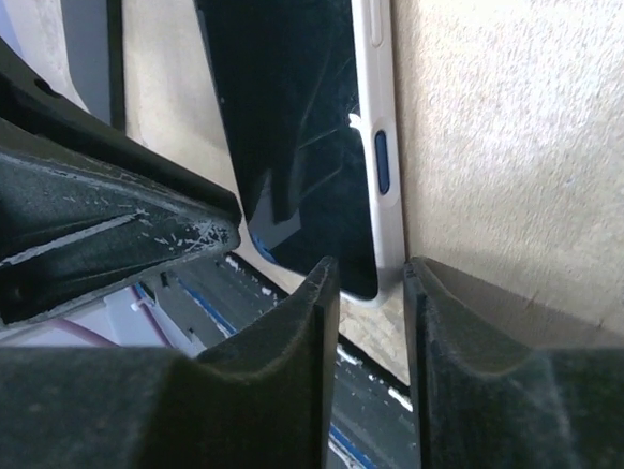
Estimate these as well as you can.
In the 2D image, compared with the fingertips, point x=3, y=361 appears lower.
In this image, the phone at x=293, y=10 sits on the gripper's left.
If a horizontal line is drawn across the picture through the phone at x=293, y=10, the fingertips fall below it.
